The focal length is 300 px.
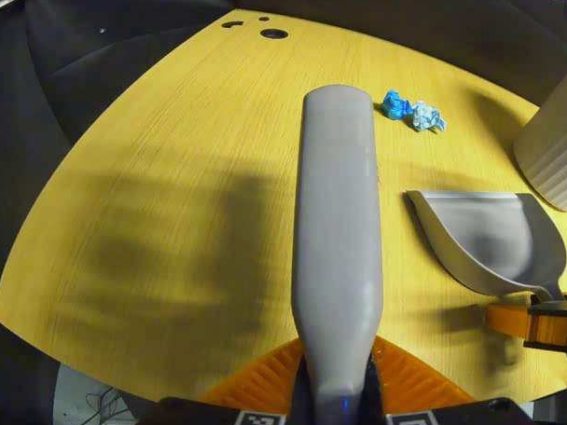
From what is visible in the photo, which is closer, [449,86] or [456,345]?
[456,345]

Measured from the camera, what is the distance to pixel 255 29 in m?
0.49

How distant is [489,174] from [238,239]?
1.197ft

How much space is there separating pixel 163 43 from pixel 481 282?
2.661 ft

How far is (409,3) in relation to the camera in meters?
0.42

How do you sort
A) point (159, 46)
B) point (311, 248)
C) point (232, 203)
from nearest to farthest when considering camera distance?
point (311, 248) < point (232, 203) < point (159, 46)

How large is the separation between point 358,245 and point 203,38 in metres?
0.54

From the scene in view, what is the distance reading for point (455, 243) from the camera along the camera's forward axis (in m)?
0.24

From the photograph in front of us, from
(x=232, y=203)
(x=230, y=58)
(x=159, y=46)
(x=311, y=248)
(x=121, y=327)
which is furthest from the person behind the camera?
(x=159, y=46)

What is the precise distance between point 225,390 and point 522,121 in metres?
0.74

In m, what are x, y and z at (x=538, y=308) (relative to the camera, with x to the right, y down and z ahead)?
(0.199, 0.092, 0.163)

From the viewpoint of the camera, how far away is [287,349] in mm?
128

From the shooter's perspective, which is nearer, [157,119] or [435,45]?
[157,119]

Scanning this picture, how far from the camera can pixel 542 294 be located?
0.647 ft

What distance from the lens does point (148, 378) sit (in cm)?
17.8

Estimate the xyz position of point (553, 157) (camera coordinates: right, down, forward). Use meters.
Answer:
(0.391, -0.091, 0.298)

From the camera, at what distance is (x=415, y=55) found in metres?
0.54

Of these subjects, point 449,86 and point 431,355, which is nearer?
point 431,355

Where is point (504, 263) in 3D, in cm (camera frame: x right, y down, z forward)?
(25.1, 7.1, 27.2)

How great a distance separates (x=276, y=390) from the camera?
0.308 feet

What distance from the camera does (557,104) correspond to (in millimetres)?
271

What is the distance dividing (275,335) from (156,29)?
75.1 centimetres

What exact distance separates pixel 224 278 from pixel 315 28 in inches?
23.67
